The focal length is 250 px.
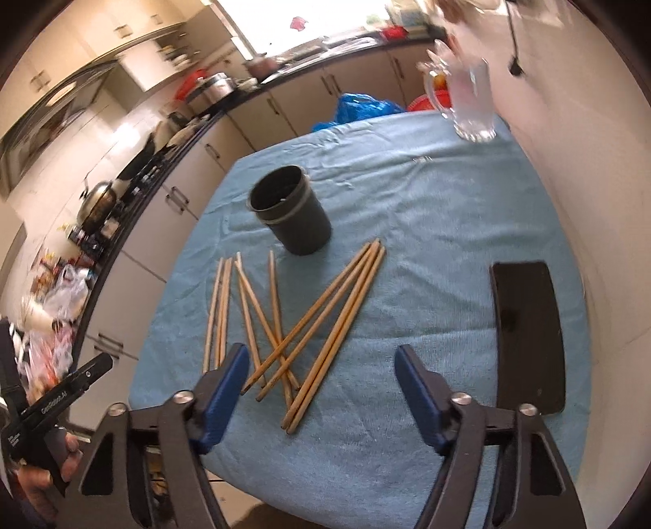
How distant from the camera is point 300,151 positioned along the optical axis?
52.1cm

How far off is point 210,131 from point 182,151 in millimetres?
272

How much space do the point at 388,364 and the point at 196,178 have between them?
1.37 metres

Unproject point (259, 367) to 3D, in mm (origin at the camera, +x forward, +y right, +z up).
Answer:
(260, -68, -96)

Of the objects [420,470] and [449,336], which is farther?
[449,336]

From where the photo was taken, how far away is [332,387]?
0.786ft

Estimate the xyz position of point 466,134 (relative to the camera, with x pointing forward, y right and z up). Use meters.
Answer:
(0.337, 0.262, 0.265)

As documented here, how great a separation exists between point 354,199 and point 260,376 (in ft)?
0.92

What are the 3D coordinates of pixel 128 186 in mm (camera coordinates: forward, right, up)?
(1149, -1222, 603)

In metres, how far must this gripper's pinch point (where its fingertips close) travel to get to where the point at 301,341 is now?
0.14

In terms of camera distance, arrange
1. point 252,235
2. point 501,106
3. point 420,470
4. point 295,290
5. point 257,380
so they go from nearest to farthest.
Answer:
point 420,470 → point 257,380 → point 295,290 → point 252,235 → point 501,106

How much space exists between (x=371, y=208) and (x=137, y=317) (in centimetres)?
105.9

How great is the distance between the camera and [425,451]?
0.17 m

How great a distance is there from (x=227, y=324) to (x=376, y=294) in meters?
0.22

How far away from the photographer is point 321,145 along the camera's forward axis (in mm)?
498

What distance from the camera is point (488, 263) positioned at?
23.2 centimetres

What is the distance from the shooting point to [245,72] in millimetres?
1381

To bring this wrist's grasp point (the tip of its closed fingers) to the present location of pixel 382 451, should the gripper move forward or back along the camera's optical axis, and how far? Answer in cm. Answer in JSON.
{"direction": "forward", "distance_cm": 5.7}

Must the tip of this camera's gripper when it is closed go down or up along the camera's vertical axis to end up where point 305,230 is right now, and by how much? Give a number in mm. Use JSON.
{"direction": "up", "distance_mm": 100}

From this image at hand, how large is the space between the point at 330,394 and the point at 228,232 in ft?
1.20

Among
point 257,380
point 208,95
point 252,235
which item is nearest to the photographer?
point 257,380

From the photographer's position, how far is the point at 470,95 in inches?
10.50

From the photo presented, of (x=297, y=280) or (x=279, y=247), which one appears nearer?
(x=297, y=280)

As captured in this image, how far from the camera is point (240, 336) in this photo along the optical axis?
322 millimetres

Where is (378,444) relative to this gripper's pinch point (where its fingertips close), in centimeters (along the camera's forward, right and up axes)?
(6.2, 5.2, -11.4)

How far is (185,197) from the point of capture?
1.12 metres

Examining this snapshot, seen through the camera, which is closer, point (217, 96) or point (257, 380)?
point (257, 380)
